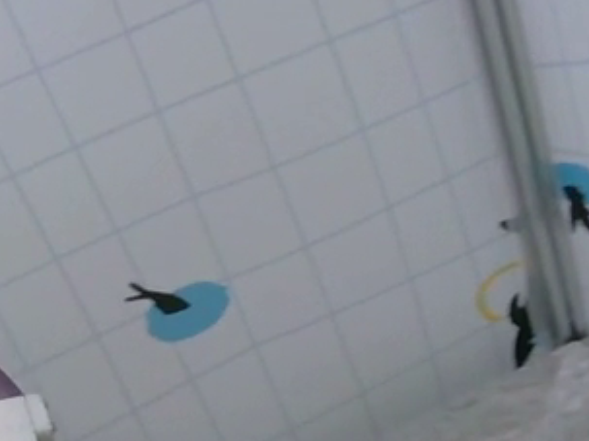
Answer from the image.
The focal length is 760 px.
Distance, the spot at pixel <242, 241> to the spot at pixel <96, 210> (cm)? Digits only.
14.0
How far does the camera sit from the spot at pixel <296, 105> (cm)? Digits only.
72.0
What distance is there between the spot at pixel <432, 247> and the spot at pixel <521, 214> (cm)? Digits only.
10.0
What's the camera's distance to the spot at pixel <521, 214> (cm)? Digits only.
81.4
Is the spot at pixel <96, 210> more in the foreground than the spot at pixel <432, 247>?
Yes
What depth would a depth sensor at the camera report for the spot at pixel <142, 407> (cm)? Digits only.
71.5
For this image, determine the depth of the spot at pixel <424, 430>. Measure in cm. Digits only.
74.3
